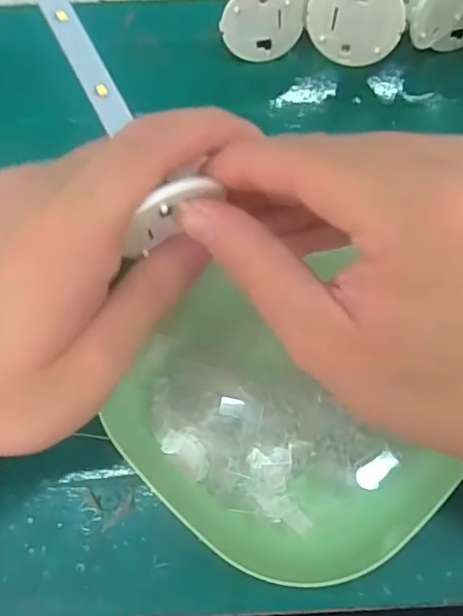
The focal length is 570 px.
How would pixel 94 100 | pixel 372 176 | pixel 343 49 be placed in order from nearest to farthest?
pixel 372 176
pixel 94 100
pixel 343 49

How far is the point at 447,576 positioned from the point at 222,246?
158 millimetres

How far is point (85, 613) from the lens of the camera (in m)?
0.215

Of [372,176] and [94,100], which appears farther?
[94,100]

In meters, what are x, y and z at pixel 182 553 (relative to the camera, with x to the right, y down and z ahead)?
(-0.020, 0.098, 0.222)

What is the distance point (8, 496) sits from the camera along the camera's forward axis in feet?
0.756

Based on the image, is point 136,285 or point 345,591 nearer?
point 136,285

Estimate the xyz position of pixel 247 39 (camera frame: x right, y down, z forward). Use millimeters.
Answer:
(8, -131, 284)

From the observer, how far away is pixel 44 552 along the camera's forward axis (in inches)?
8.75

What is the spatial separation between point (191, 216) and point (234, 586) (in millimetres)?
146

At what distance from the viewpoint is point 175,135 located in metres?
0.164

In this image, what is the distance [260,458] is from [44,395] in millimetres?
95

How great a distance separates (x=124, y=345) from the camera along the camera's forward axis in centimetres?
18.0

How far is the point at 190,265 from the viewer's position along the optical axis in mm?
193

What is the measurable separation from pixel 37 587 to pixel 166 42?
262 millimetres

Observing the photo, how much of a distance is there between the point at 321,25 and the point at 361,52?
0.021 meters

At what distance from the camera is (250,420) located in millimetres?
230

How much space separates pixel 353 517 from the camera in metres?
0.219

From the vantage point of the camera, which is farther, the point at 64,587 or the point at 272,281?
the point at 64,587

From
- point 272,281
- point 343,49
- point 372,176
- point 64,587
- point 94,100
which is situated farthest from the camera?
point 343,49

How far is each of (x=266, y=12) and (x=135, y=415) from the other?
0.643 feet

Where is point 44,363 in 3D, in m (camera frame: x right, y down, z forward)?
(-0.053, 0.016, 0.162)

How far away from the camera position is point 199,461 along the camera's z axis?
0.732 ft
